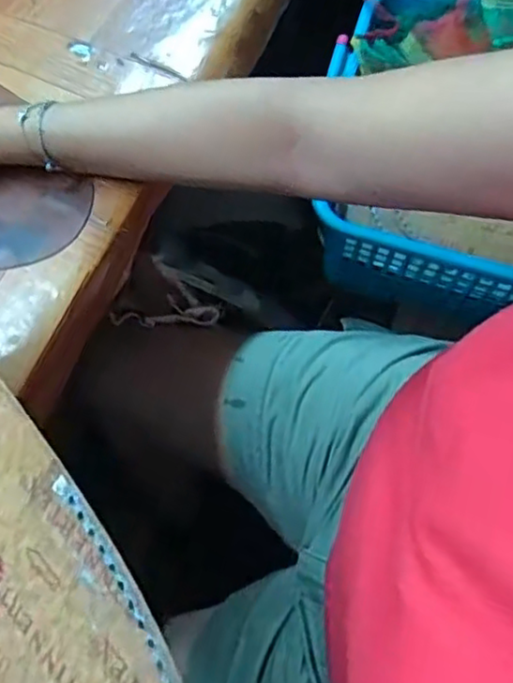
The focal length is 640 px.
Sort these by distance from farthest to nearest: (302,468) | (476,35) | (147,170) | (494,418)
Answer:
(476,35), (302,468), (147,170), (494,418)

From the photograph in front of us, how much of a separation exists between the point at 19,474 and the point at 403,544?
6.49 inches

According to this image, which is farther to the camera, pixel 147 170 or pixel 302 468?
pixel 302 468

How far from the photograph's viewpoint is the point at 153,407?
630mm

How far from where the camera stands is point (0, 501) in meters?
0.282

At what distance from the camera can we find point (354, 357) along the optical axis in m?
0.568

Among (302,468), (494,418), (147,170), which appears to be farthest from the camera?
(302,468)

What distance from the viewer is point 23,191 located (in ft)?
1.369

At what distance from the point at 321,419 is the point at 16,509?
313 mm

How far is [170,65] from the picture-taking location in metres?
0.464

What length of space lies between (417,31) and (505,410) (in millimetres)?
496

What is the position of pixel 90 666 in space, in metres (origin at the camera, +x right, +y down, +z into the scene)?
(-0.064, 0.116, 0.267)

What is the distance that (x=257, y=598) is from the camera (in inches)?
21.87

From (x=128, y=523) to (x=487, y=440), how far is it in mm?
428

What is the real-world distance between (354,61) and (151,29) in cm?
23.6

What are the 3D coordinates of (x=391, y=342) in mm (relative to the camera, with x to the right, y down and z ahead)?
(114, -6, 594)

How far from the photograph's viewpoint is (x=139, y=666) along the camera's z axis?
0.849 feet

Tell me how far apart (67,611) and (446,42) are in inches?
23.26

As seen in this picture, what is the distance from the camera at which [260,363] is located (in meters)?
0.585

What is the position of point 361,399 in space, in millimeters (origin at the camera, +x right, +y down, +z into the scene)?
(79, 39, 549)

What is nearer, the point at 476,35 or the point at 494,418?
the point at 494,418

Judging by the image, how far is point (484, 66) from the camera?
0.996 ft

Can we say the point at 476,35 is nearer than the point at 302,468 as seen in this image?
No
